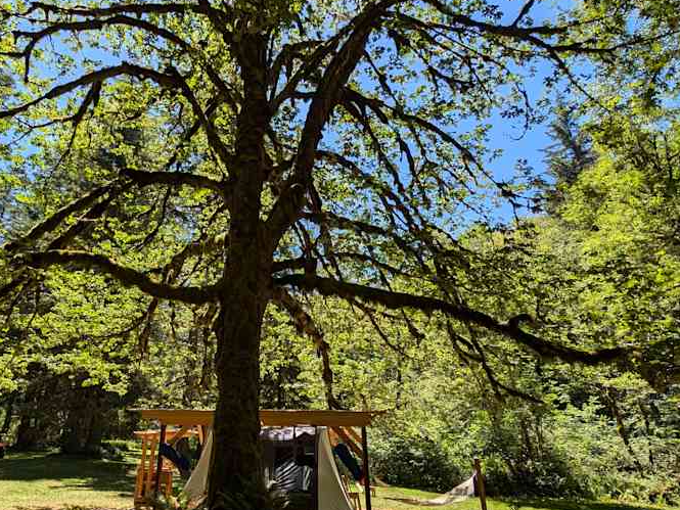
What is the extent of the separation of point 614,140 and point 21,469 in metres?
21.4

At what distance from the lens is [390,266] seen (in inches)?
383

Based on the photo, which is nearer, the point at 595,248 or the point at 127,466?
the point at 595,248

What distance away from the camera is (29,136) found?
8093 mm

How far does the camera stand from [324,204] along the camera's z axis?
11.4 meters

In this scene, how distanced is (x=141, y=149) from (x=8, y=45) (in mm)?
5131

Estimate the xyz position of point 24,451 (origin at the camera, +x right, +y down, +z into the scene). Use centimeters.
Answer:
(-1720, 1066, 2535)

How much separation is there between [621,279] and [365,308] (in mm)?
3885

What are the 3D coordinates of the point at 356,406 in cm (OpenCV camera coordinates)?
(34, 493, 1712)

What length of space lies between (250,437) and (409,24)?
19.6ft

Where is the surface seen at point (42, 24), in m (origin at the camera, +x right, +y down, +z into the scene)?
(-4.71, -3.65, 7.22)

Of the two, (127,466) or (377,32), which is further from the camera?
(127,466)

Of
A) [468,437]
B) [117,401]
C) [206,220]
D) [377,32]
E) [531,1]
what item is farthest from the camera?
[117,401]

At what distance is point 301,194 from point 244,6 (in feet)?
11.0

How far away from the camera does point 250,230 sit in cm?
778

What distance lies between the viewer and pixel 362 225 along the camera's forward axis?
9263mm

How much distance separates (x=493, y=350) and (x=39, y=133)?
351 inches

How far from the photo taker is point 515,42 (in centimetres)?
876

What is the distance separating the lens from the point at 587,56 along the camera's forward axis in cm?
782

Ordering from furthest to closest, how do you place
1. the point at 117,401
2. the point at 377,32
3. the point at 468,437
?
the point at 117,401 → the point at 468,437 → the point at 377,32

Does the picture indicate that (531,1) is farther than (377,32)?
No

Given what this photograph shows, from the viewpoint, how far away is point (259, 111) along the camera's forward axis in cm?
830

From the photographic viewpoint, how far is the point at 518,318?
8098mm
